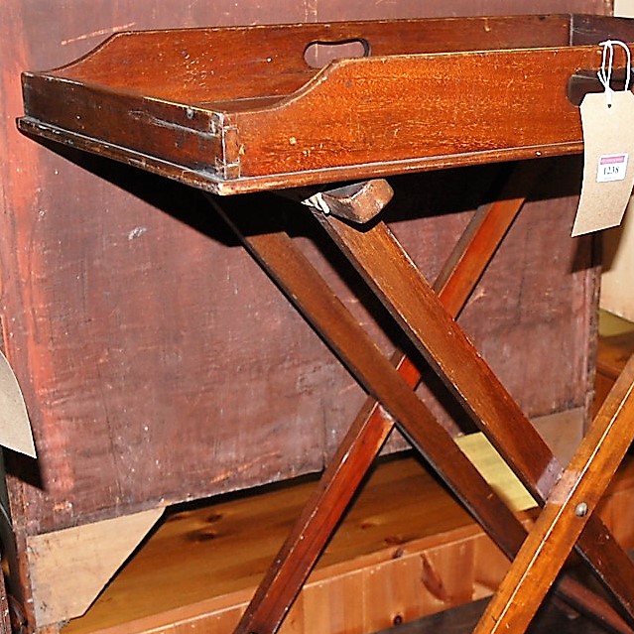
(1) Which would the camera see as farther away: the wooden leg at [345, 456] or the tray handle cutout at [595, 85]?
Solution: The wooden leg.
